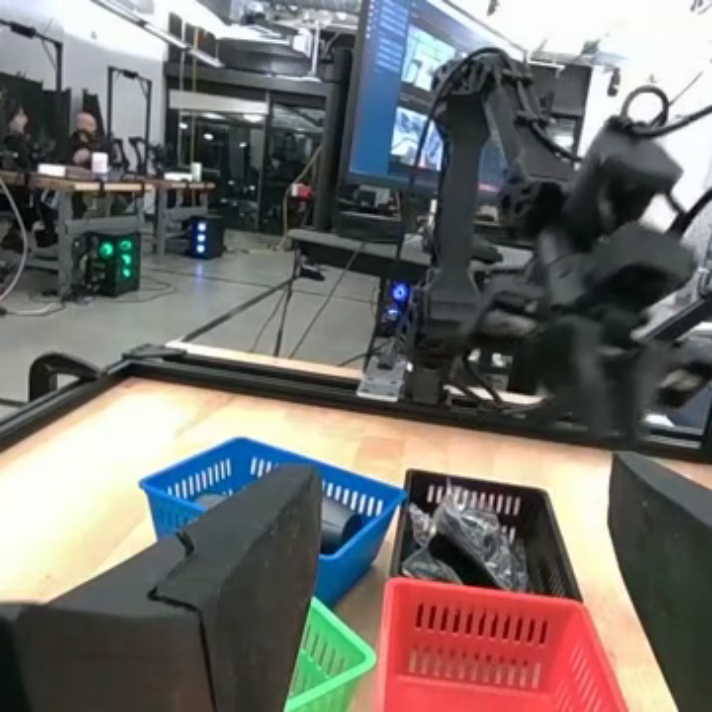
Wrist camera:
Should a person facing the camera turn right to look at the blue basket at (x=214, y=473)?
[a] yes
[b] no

a

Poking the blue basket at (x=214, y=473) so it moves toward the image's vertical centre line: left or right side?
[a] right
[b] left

b

